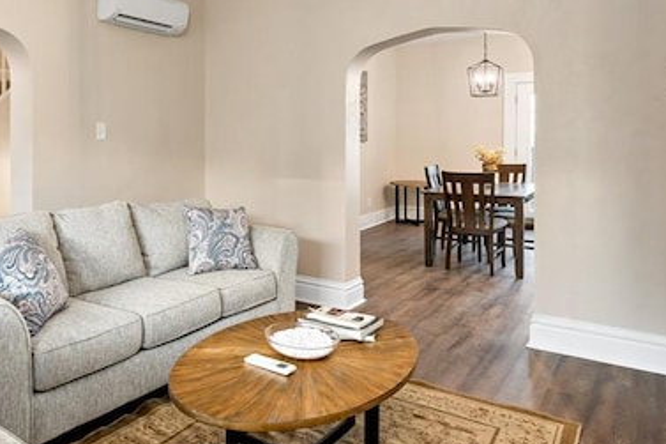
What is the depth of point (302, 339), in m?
2.081
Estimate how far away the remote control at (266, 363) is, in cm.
194.5
